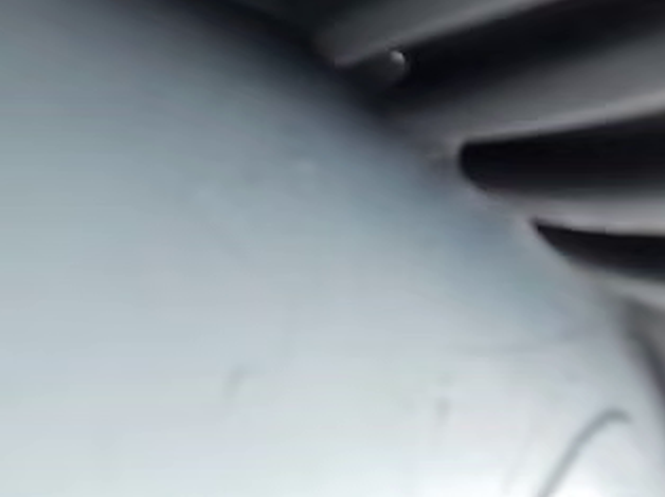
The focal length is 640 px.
> how far apart the point at (342, 316) and the point at (566, 244)
I need it in inches. Round it. Number only.
1
> how far away is the point at (566, 244) from the camera in this shot
I need it in inches. Round it. Number only.
3
> I want to know how far the point at (384, 149) is from the camera. I need it in inches. Round it. Number only.
3
